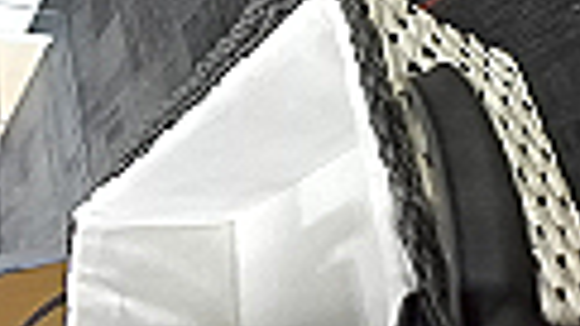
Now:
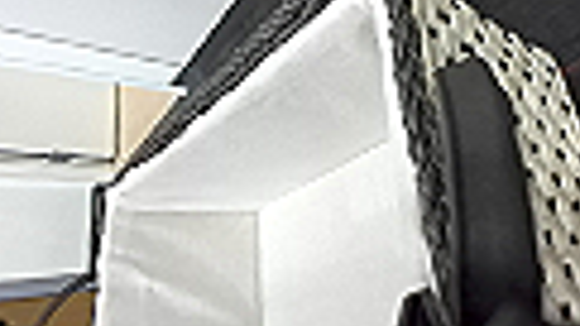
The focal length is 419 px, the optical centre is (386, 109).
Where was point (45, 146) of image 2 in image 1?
out of view
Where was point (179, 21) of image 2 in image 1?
out of view
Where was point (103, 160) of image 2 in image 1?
out of view
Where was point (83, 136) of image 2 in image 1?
out of view
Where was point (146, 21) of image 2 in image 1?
out of view
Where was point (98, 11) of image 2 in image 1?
out of view
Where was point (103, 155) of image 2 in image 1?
out of view
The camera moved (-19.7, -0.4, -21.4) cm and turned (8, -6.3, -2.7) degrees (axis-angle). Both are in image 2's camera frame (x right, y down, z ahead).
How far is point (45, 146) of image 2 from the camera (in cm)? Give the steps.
Same point in image 1: out of view, so can't triangulate
Depth by eye: about 287.3 cm
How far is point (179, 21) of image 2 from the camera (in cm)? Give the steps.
Same point in image 1: out of view, so can't triangulate
Depth by eye: about 179.0 cm
